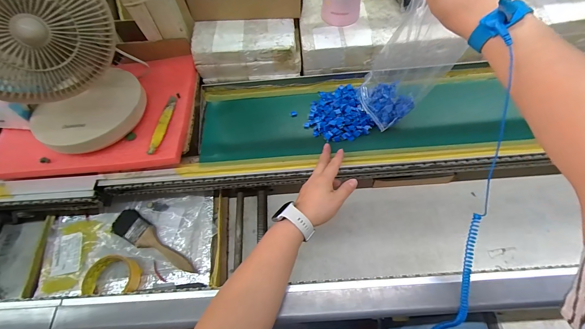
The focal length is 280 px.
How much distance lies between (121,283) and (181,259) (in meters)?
0.118

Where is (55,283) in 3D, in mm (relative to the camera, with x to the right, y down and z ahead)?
(-455, 230, 540)

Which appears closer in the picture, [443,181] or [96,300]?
[96,300]

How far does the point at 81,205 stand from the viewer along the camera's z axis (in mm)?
536

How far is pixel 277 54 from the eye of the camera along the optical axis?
0.583m

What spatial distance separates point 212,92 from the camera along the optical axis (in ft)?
1.927

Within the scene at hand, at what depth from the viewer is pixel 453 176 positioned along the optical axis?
1.870 ft

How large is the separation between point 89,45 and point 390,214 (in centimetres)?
59.3

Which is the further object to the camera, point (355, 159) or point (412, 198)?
point (412, 198)

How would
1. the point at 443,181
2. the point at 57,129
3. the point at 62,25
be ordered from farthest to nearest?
the point at 443,181
the point at 57,129
the point at 62,25

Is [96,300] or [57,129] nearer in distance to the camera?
[96,300]

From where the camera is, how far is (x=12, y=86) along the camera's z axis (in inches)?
16.98

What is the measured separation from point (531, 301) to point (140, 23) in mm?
788

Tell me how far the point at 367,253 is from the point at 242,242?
0.782ft

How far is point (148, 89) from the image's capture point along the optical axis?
1.871 feet

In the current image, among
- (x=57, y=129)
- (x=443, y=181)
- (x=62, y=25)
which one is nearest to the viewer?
(x=62, y=25)

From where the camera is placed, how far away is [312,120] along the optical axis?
21.45 inches

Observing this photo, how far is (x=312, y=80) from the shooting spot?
1.930ft

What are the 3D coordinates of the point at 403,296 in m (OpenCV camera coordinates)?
(0.155, 0.183, 0.390)

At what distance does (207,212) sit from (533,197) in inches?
25.21

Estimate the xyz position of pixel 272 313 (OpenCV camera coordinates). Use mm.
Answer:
(-25, 194, 365)

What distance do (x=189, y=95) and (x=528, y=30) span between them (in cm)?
52.7

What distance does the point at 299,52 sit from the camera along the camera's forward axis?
605 millimetres
